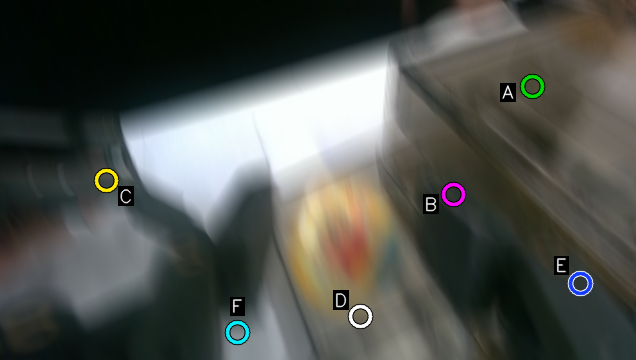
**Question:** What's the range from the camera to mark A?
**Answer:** Around 6.5 inches

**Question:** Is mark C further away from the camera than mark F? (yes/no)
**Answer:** No

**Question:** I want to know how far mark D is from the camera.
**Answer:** Around 6.8 inches

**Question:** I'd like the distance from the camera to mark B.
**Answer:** Around 3.3 inches

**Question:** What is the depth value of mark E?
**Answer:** Around 2.3 inches

